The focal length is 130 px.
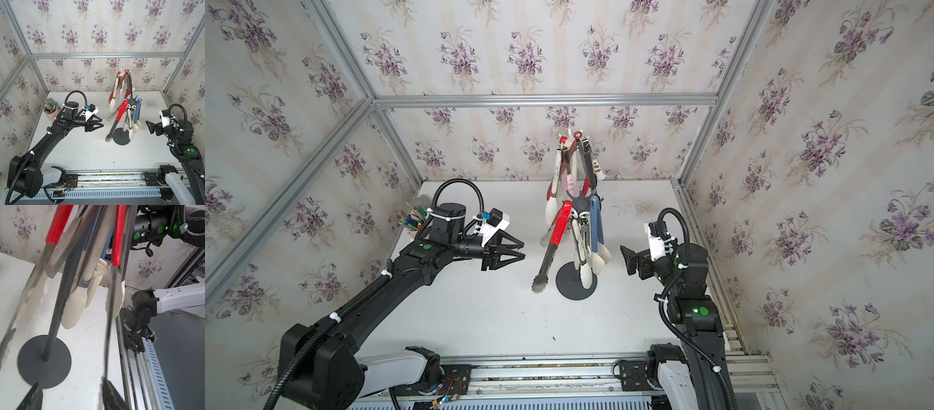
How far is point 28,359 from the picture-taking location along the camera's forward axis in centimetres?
30.9

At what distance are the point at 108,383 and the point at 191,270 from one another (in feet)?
2.68

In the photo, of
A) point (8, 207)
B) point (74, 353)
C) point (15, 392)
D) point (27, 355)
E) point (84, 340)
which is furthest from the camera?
point (8, 207)

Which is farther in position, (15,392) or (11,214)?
(11,214)

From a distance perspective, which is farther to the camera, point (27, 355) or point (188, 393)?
point (188, 393)

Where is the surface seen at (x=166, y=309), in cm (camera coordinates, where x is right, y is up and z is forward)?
(19.2, -0.6, 47.7)

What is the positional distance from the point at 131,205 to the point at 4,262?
0.63 metres

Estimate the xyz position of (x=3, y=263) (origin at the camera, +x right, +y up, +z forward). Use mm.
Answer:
(-442, 185, 529)

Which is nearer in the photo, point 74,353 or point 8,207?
point 74,353

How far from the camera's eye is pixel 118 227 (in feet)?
0.38

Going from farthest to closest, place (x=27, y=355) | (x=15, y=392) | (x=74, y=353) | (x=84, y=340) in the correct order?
(x=84, y=340) > (x=74, y=353) > (x=27, y=355) > (x=15, y=392)

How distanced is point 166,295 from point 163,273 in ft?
1.23

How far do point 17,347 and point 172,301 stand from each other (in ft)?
1.54

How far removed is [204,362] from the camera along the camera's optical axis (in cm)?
61.1

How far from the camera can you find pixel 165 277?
2.675 ft

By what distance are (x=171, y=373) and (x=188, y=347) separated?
200 millimetres

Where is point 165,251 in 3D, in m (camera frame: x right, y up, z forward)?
(0.286, 0.249, 0.734)

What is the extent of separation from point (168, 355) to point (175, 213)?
425mm

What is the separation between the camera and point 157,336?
23.84 inches

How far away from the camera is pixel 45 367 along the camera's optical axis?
1.035 feet

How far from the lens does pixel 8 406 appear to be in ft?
0.77

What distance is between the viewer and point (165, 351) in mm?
560

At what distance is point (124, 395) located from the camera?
1.220ft
